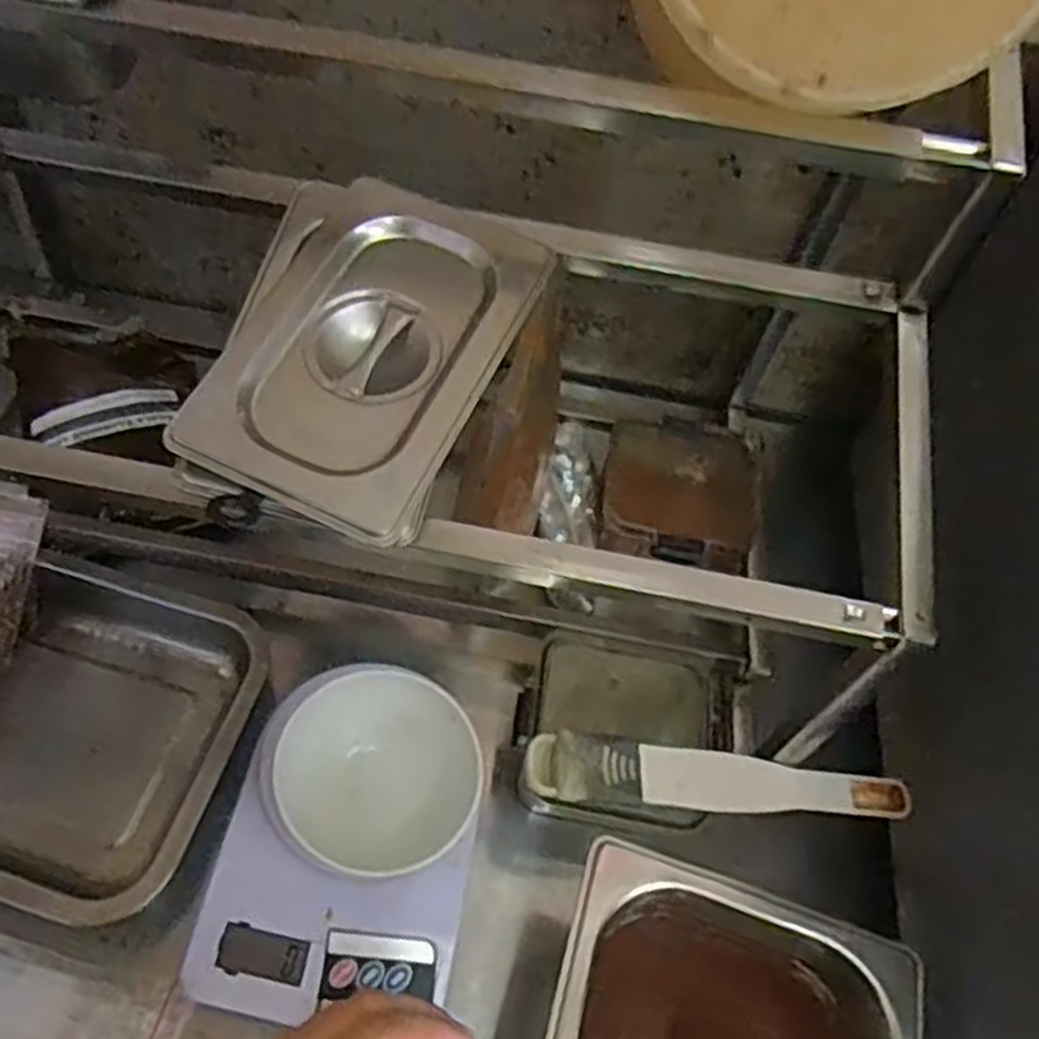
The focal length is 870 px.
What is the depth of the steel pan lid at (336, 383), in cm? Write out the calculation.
Edges: (437, 203), (279, 504)
Physical size across the view ≈ 15.7 cm
Size in pixels = √((437 − 279)² + (504 − 203)²) = 340 px
Depth = focal length × physical size ÷ size in pixels = 870 × 15.7 ÷ 340 = 40.2 cm
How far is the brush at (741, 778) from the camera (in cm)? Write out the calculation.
Edges: (522, 764), (909, 812)
Physical size across the view ≈ 21.7 cm
Size in pixels = √((909 − 522)² + (812 − 764)²) = 390 px
Depth = focal length × physical size ÷ size in pixels = 870 × 21.7 ÷ 390 = 48.4 cm
